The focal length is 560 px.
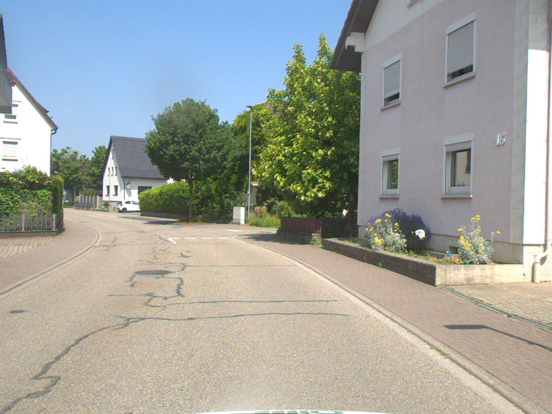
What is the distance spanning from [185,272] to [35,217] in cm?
1372

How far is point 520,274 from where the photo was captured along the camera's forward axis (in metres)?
11.0

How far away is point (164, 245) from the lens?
69.4ft

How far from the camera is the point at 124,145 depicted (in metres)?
76.5

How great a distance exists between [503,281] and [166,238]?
57.7ft

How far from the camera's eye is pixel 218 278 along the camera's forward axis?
1179cm

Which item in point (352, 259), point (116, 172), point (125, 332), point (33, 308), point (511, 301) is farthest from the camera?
point (116, 172)

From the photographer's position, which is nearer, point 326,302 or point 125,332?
point 125,332

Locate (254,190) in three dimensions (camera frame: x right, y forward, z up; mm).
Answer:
(-1721, 43312, 1228)

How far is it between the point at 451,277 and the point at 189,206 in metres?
37.5

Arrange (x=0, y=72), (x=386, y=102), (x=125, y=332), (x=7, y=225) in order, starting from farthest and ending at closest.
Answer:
(x=0, y=72)
(x=7, y=225)
(x=386, y=102)
(x=125, y=332)

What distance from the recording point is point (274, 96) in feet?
81.8

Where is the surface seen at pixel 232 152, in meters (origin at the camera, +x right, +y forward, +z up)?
(-2.91, 37.34, 3.48)

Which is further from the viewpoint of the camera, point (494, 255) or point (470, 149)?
point (470, 149)

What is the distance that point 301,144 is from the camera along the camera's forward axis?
21.0 meters

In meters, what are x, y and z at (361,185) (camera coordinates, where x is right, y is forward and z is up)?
(2.92, 19.19, 0.71)

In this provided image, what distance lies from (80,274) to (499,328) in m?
8.90

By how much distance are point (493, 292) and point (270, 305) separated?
4058mm

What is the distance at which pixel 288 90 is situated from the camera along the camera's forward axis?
2367 centimetres

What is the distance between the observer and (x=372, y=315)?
814 cm

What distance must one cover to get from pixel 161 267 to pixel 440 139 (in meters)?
7.65

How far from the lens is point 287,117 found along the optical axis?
24695 mm

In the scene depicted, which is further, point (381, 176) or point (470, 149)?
point (381, 176)
